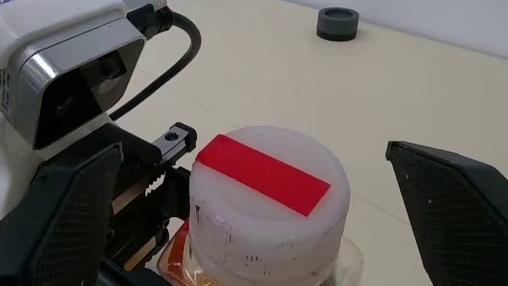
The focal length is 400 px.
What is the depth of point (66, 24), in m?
0.113
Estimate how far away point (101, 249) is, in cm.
8.5
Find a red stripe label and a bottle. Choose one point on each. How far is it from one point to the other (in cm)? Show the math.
Red stripe label: at (283, 182), depth ≈ 9.3 cm
Bottle: at (261, 256), depth ≈ 8.5 cm
Gap across the image ≈ 1.6 cm
Depth gap = 9.3 - 8.5 = 0.8 cm
Distance = √(gap across the image² + depth gap²) = √(1.6² + 0.8²) = 1.8 cm
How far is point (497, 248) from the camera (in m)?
0.064
